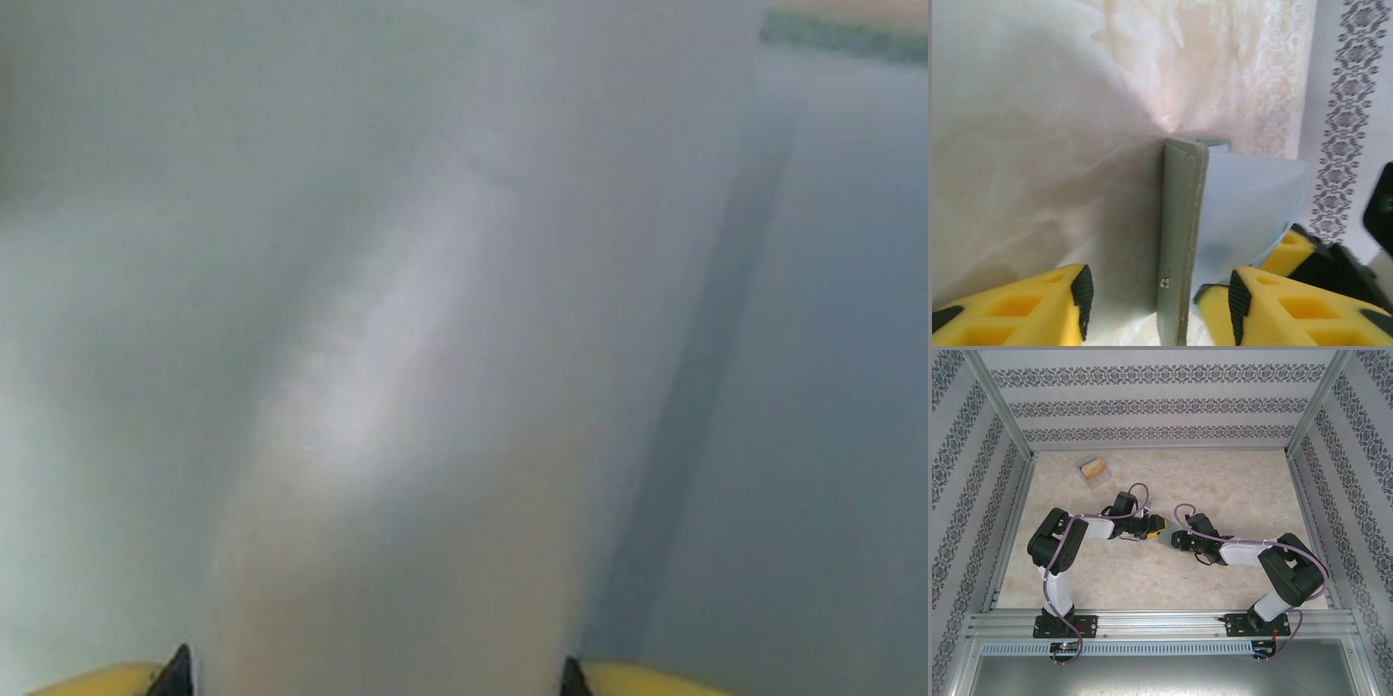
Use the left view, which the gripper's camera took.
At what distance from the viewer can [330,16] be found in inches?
4.81

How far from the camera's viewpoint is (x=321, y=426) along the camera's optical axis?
0.12 meters

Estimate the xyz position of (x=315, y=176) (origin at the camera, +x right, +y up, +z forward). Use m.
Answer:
(-0.015, 0.017, 0.122)

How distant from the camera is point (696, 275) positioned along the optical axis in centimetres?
10.7

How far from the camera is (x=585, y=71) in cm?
11.4

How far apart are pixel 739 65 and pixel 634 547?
0.04 meters

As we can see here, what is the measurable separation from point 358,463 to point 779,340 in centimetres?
3.9

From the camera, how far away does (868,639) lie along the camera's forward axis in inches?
3.92

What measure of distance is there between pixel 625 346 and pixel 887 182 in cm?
2.6

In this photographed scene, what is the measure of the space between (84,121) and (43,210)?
0.034ft

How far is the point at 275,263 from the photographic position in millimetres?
122

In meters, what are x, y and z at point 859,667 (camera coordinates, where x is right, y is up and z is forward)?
(0.031, -0.025, 0.100)

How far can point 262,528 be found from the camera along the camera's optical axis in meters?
0.12

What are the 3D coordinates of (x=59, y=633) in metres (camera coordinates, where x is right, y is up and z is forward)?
(-0.042, -0.029, 0.123)

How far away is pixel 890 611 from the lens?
0.325 feet

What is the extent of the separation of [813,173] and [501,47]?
0.109ft

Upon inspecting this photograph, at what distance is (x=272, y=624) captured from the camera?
10.9 centimetres

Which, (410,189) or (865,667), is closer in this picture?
(865,667)
